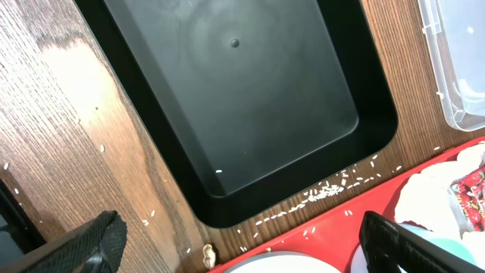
Centering the tool tip on the red tray at pixel x=330, y=245 calls for a sideways translation of 0.09 m to the right.
The gap from the gripper tips to the black tray at pixel x=251, y=76 is around 0.15 m.
On the wrist cam picture, the red tray at pixel x=330, y=245 is away from where the fingers aim, vertically, by 0.15 m down.
The z-distance from the camera to the red tray at pixel x=330, y=245 is 0.26 m.
